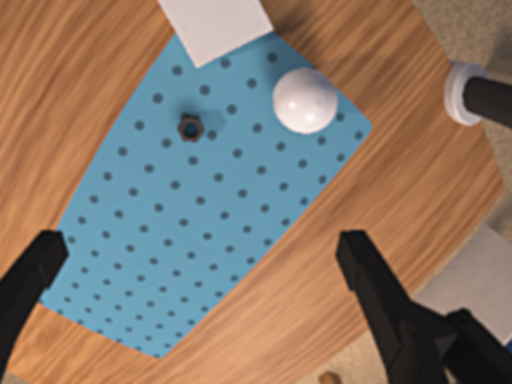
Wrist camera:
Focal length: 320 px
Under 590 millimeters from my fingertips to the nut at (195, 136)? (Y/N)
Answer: Y
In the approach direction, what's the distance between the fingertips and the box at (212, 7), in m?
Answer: 0.233 meters
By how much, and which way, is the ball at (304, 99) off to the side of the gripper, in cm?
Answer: right: 8.2 centimeters
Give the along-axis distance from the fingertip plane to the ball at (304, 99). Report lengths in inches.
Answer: 8.1 inches
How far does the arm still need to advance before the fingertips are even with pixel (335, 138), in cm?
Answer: 27.3 centimeters
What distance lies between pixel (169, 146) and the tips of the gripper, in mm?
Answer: 262 millimeters
